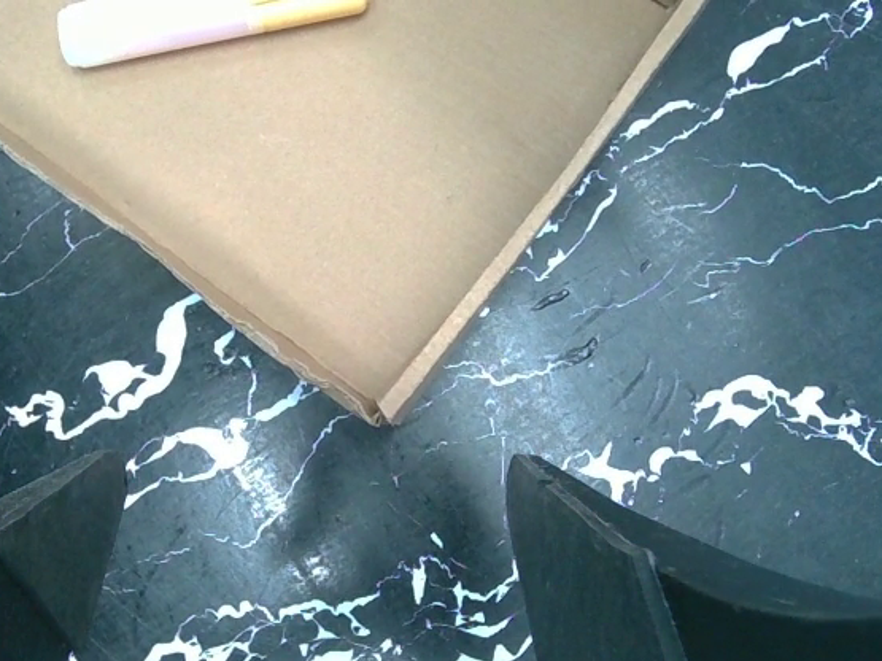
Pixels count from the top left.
> For the slowest grab of the pink highlighter near (113, 30), should the gripper parked at the left or right edge of the picture be used?
Right
> From the camera's view, does the pink highlighter near (113, 30) add to the count of things on the gripper's left side?
Yes
